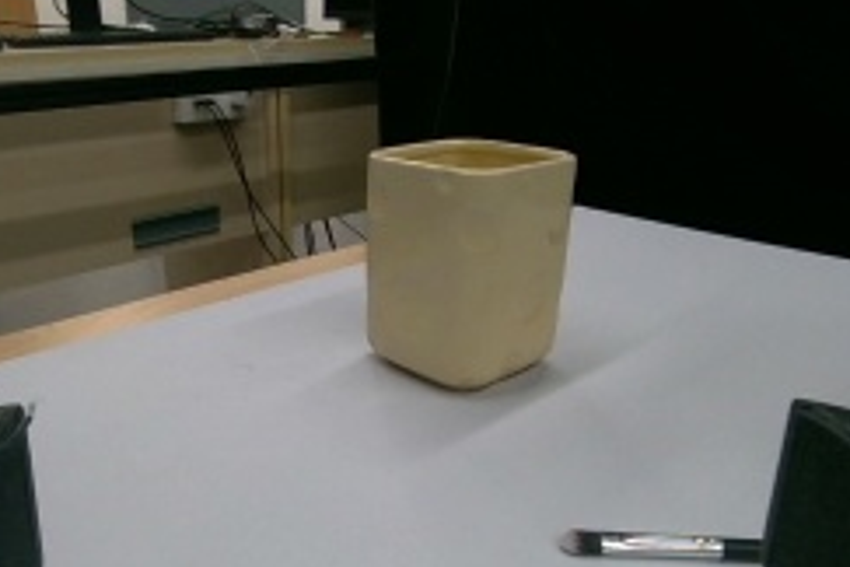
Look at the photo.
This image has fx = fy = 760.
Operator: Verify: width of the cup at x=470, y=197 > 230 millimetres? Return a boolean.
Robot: false
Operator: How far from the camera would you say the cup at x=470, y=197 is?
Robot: 33.1 centimetres
